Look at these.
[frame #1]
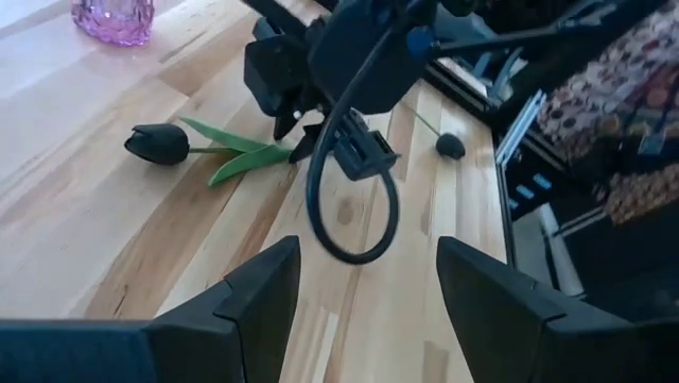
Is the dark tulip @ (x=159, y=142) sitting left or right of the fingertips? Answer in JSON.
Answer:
{"result": "left"}
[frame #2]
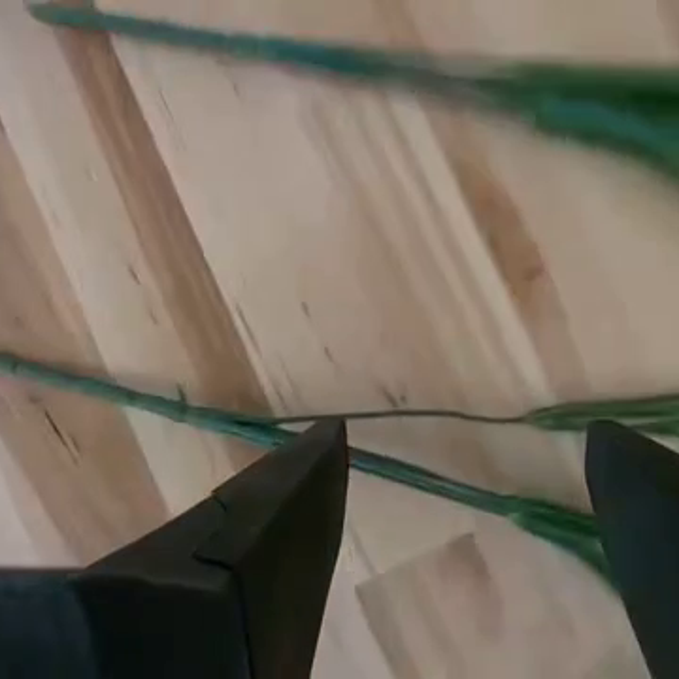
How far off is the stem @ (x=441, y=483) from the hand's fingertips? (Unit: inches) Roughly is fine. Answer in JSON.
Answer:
{"result_in": 4}
